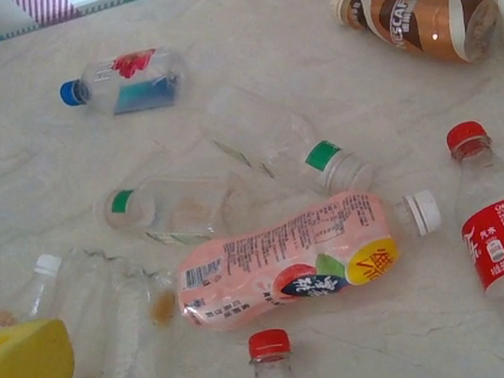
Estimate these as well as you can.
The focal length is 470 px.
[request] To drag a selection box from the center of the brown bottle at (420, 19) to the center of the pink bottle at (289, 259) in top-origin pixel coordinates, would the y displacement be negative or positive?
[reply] positive
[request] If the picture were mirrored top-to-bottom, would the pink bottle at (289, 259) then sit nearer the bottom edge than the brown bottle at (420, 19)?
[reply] no
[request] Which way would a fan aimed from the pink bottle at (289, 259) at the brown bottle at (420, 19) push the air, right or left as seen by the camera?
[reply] right
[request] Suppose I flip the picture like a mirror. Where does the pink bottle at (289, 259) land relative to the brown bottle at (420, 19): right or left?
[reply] right
